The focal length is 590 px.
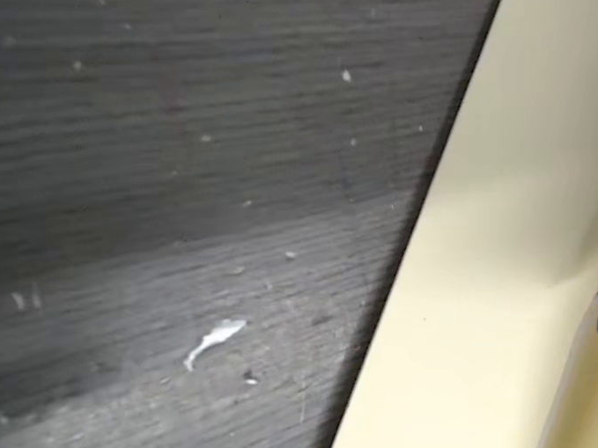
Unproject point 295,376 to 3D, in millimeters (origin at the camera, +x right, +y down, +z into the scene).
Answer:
(0, 36, 150)

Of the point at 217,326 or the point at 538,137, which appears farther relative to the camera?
the point at 538,137

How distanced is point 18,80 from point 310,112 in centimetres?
5.3

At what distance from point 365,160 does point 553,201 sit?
2.78 inches

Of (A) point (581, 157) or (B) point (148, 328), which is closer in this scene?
(B) point (148, 328)

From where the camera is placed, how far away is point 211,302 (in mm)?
139

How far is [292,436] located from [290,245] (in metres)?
0.048

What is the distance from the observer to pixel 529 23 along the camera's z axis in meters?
0.163

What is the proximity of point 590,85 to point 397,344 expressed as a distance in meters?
0.098

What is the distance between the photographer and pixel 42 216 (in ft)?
0.404

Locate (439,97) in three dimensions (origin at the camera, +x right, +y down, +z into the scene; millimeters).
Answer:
(37, -31, 155)

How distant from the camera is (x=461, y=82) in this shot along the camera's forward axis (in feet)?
0.515

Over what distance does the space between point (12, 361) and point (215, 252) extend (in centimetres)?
4.1

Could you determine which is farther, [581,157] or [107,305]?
[581,157]

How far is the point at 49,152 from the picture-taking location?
122 millimetres

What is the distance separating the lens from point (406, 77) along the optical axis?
0.150 meters

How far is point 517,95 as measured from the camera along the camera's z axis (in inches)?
6.48

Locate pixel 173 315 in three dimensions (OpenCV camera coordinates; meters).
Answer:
(-0.025, 0.019, 0.135)

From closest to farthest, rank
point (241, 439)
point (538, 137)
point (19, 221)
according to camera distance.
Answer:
1. point (19, 221)
2. point (241, 439)
3. point (538, 137)

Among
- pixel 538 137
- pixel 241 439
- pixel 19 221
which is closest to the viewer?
pixel 19 221

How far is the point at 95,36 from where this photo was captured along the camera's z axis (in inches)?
4.82

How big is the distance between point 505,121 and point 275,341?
0.280 ft

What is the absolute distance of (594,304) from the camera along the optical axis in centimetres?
19.6
